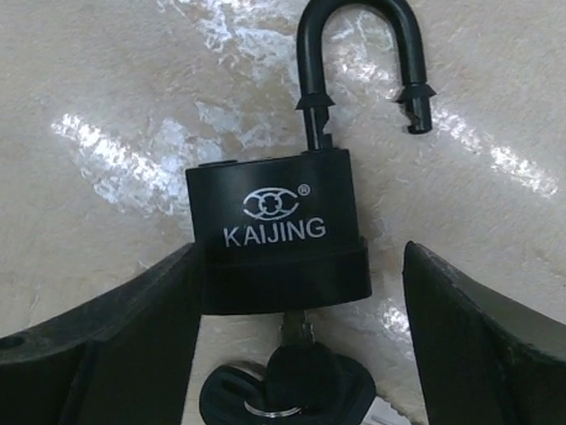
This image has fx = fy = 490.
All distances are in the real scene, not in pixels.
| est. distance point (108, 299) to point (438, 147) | 0.117 m |
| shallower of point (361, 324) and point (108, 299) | point (108, 299) |
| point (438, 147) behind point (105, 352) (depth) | 0.086 m |
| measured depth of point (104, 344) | 0.078 m |
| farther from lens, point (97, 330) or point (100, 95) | point (100, 95) |
